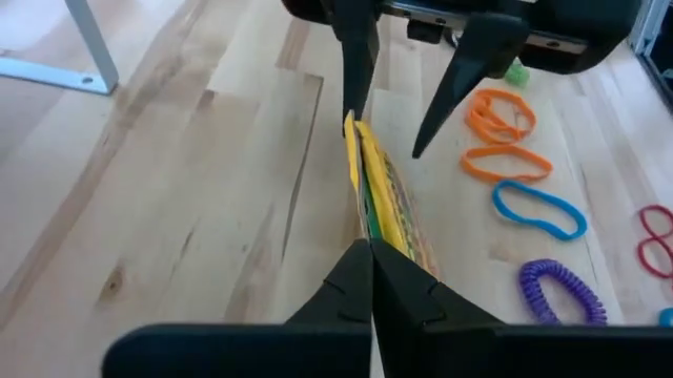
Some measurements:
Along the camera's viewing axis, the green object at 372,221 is 5.3 inches out.
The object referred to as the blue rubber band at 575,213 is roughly 2.9 inches long.
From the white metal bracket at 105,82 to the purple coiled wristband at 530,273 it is 12.4 inches.
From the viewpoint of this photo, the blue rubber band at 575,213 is 10.0 inches away.
